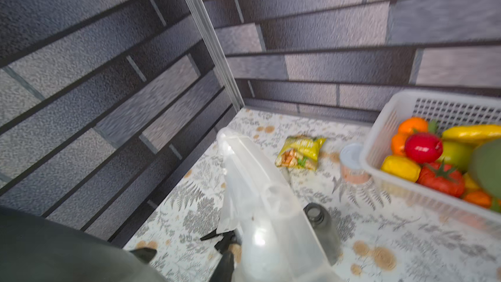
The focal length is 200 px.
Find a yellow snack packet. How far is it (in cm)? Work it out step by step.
Pixel: (299, 154)
Edges: (298, 168), (302, 135)
Apparent size = √((302 - 298)² + (168 - 135)²) = 33 px
Actual size ≈ 9.7 cm
Depth = focal length · actual size / apparent size = 200 · 9.7 / 33 = 58.8 cm
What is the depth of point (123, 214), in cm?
60.7
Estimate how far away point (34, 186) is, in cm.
44.2
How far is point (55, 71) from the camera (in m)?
0.433
